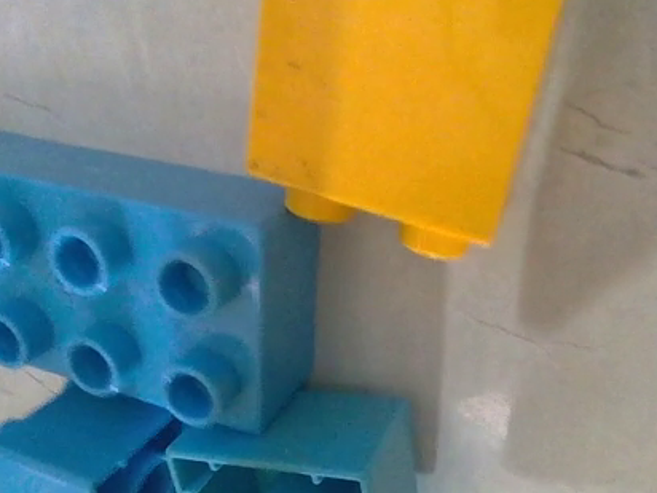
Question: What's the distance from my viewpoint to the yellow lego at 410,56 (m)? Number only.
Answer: 0.066

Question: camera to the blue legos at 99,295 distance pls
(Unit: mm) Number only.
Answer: 89

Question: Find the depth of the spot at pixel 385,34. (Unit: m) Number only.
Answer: 0.067

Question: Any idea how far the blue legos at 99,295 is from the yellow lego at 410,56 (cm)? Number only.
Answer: 5.3

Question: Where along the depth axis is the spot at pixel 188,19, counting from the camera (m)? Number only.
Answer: 0.093

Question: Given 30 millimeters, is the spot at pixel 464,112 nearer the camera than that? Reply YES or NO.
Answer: NO

